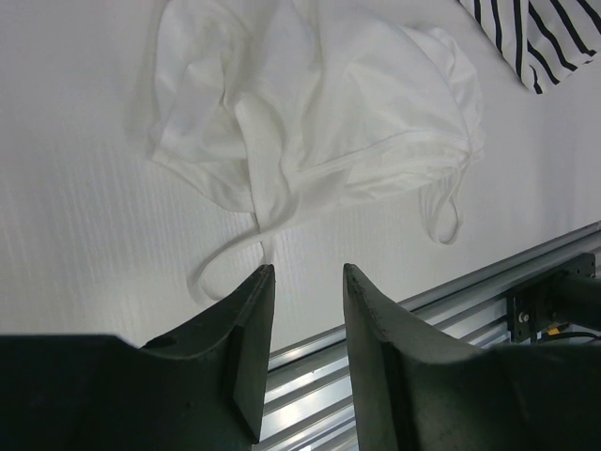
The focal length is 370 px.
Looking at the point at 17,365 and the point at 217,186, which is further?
the point at 217,186

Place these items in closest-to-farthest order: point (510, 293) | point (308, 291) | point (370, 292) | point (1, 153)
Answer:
point (370, 292), point (1, 153), point (308, 291), point (510, 293)

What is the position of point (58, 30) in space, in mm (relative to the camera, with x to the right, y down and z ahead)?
(-133, -105, 195)

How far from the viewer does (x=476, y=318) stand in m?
0.412

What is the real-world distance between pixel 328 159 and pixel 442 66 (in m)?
0.127

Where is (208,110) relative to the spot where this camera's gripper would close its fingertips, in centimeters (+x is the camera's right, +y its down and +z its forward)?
(-5.9, -8.8, 6.7)

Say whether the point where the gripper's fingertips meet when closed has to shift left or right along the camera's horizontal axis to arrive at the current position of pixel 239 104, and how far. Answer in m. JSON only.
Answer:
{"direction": "left", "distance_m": 0.039}

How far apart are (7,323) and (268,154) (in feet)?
0.576

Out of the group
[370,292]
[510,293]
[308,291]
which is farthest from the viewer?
[510,293]

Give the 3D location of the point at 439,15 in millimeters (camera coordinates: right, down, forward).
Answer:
(122, -191, 330)

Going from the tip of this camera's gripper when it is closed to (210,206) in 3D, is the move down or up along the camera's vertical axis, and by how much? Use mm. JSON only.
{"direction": "up", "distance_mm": 33}

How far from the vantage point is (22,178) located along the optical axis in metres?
0.194

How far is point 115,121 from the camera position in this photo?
0.213 m

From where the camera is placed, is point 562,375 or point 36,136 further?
point 36,136

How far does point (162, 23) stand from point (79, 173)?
0.337ft

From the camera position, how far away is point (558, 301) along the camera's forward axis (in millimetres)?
452

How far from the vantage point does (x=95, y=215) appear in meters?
0.214

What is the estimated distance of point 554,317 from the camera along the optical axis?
1.519ft

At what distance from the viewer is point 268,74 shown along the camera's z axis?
204 mm

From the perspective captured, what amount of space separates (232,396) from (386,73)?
0.828 ft

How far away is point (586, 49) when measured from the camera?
35.1 centimetres

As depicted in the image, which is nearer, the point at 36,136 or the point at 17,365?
the point at 17,365

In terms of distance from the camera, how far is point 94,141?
0.209m

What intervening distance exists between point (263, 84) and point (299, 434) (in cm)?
27.3

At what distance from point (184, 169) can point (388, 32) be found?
0.559 ft

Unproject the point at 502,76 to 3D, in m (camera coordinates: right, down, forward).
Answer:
(0.210, -0.159, 0.385)

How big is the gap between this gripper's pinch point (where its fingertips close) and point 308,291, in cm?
14.9
